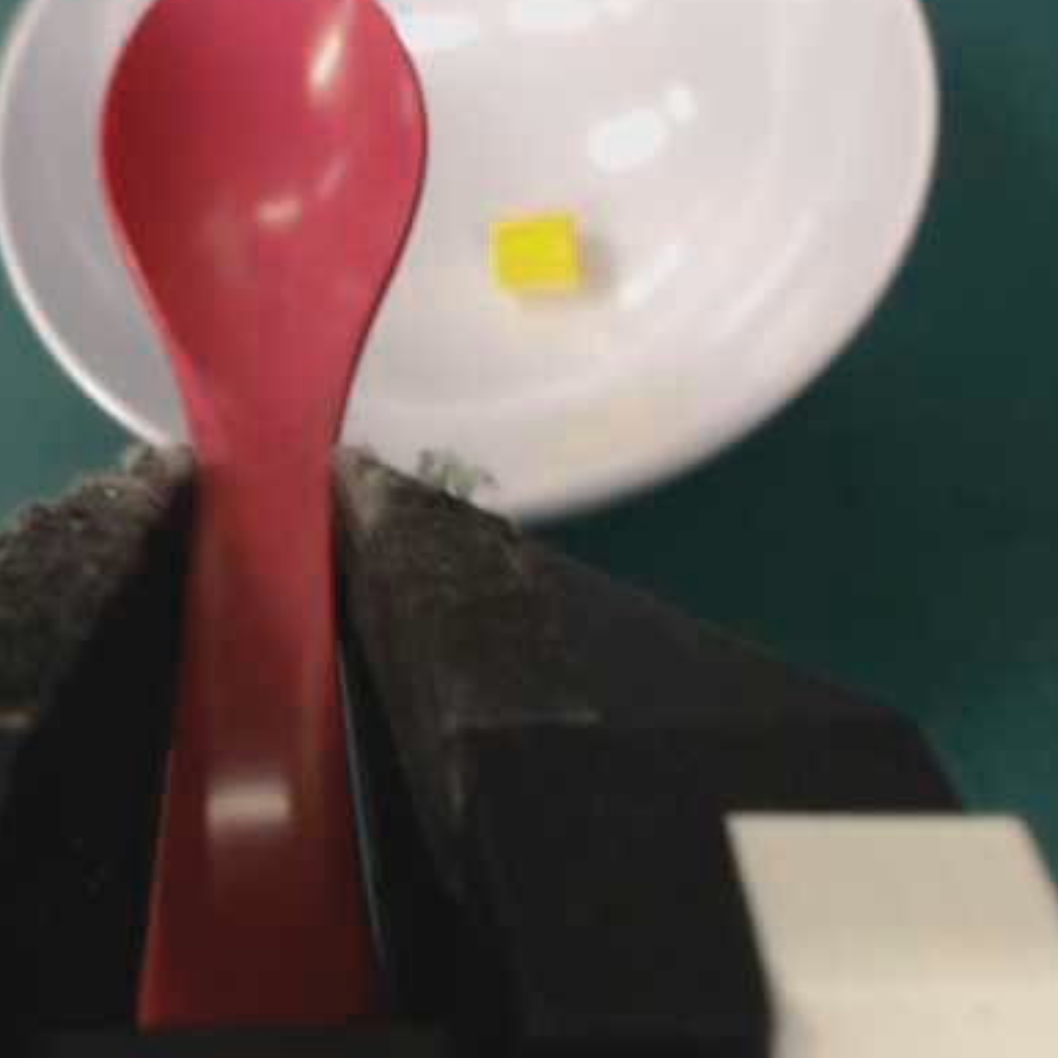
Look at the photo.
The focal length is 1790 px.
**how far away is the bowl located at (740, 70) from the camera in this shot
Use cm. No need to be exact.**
33 cm.

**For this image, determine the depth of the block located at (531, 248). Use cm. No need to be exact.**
34 cm.

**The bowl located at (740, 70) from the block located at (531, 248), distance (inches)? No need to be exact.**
2 in.

